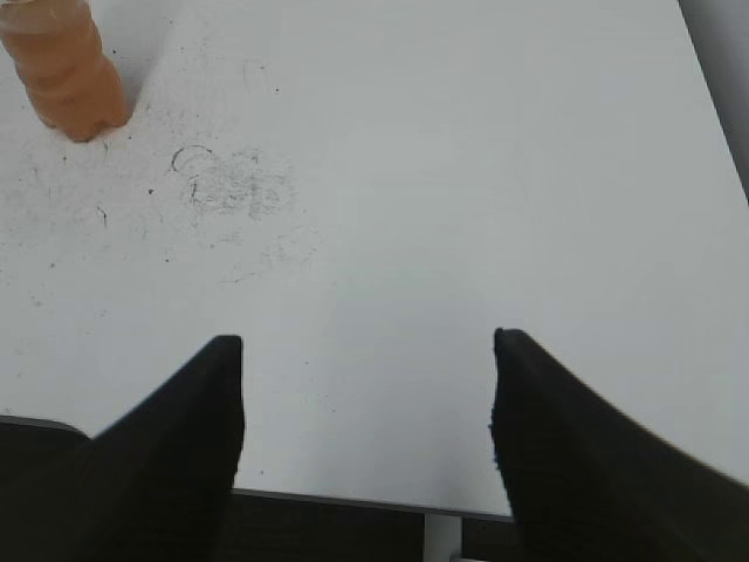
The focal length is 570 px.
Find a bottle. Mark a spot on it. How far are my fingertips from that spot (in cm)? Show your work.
Where the fingertips would meet: pixel (371, 379), depth ≈ 12.1 cm
Bottle: pixel (50, 38), depth ≈ 33.3 cm
Forward = object depth - fingertip depth = 33.3 - 12.1 = 21.2 cm
Right of the fingertips ≈ -18.7 cm
Down from the fingertips ≈ -15.2 cm
Distance = √(forward² + right² + down²) = √(21.2² + (-18.7)² + (-15.2)²) = 32.1 cm
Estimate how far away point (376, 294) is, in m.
0.365
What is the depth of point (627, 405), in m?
0.337
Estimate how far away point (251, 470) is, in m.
0.303
